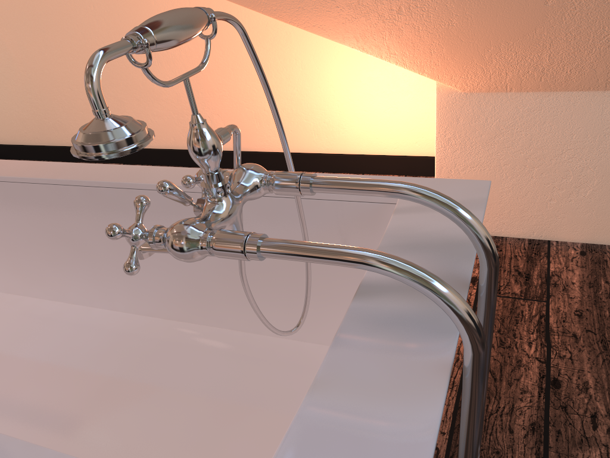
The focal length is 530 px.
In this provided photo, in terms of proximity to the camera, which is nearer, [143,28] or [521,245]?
[143,28]

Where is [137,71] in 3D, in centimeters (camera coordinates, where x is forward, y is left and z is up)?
(279, 88, 94)

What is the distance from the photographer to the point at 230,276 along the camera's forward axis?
120 centimetres

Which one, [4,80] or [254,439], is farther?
[4,80]

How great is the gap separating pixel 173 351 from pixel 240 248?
758mm

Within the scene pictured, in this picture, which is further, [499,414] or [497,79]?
[497,79]

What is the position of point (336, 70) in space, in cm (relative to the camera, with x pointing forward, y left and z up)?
(241, -14, 82)

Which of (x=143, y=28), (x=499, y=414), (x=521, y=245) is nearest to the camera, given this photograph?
(x=143, y=28)

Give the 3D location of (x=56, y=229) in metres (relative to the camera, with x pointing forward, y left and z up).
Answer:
(1.32, 0.62, 0.05)

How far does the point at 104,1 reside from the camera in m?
2.62

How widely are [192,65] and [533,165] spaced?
1.72 m

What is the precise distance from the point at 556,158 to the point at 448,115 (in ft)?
1.25

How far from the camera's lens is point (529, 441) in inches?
49.7

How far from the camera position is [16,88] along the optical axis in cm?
315

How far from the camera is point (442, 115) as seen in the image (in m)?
1.80

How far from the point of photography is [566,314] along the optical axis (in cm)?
160

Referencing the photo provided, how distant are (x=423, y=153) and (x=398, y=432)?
83.8 inches

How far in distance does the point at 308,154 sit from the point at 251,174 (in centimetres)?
205

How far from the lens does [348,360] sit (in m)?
0.60

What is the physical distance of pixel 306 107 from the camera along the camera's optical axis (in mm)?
2568

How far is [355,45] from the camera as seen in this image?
1.62 meters

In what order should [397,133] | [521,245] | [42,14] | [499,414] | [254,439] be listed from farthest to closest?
[42,14] > [397,133] > [521,245] > [499,414] > [254,439]

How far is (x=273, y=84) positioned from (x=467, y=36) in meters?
1.25
